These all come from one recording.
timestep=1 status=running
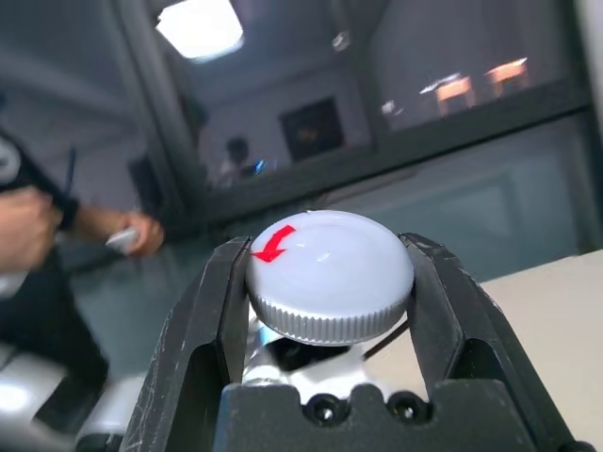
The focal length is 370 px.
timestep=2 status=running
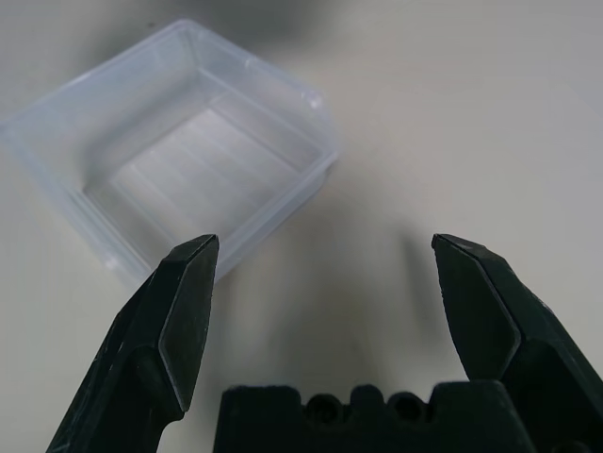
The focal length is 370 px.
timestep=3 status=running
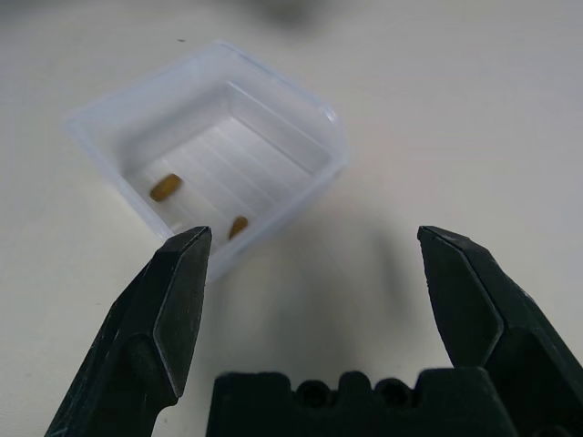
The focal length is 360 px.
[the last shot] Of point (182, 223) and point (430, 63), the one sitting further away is point (430, 63).
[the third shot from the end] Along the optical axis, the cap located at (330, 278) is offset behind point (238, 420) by 2.2 in.
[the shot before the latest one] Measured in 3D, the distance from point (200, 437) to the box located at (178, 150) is 5.0 in.
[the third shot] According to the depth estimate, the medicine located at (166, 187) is 7.0 in from the camera.
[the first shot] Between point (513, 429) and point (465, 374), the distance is 1.1 in.
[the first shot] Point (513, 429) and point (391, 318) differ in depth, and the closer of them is point (513, 429).
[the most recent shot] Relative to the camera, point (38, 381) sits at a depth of 5.3 in.
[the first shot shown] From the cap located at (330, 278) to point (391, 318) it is 0.9 in.
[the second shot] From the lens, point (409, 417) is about 2.4 in away.
